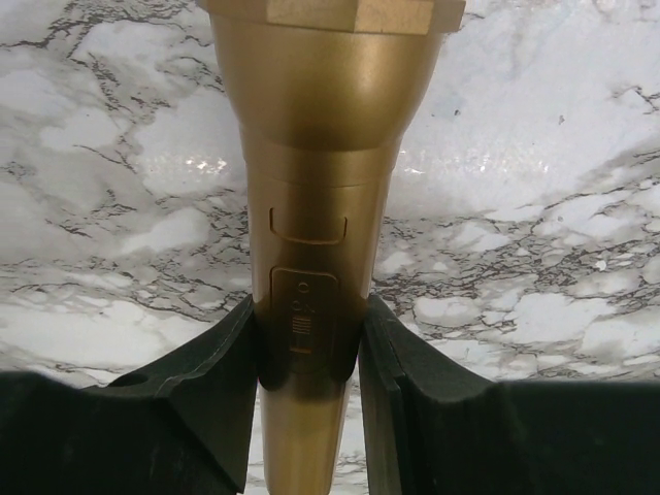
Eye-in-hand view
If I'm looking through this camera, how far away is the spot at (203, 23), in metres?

0.127

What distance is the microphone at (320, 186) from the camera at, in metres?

0.087

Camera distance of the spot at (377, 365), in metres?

0.084

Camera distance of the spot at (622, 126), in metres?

0.163

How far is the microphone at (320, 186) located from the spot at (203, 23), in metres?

0.080

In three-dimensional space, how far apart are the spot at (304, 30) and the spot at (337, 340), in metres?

0.081

